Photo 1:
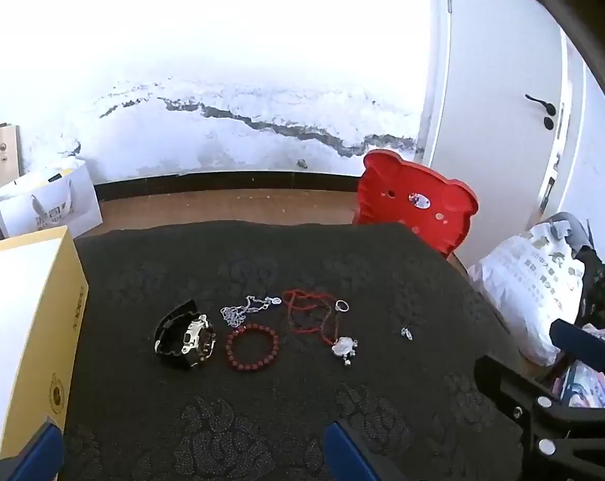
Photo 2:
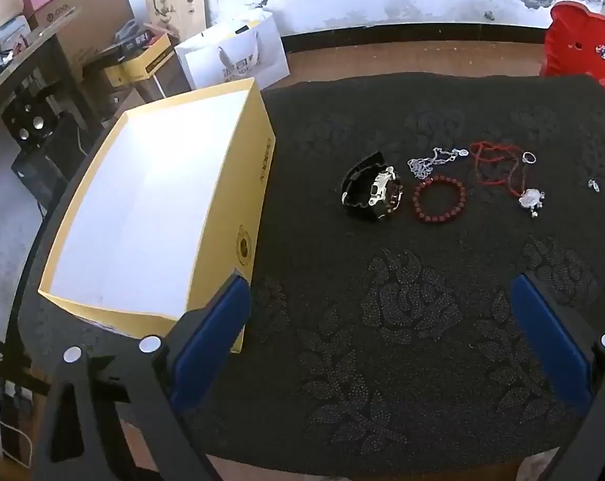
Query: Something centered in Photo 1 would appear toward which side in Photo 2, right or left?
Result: Right
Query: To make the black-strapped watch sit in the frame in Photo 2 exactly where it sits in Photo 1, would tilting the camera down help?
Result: No
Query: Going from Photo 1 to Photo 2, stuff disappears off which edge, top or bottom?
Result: Top
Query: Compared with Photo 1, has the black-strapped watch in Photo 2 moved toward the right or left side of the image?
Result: Right
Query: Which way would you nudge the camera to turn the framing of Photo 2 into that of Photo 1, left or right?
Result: Right
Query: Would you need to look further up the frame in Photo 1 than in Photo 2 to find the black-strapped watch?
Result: No
